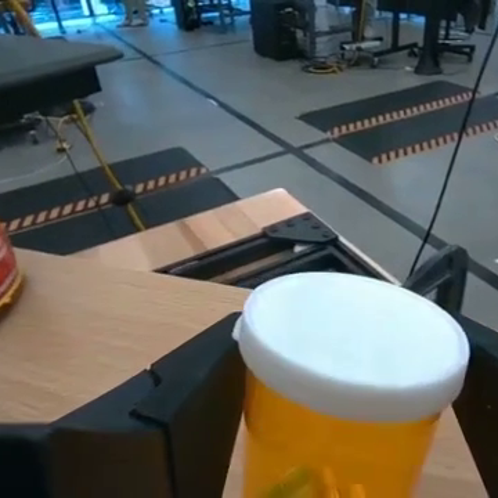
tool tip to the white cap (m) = 0.030
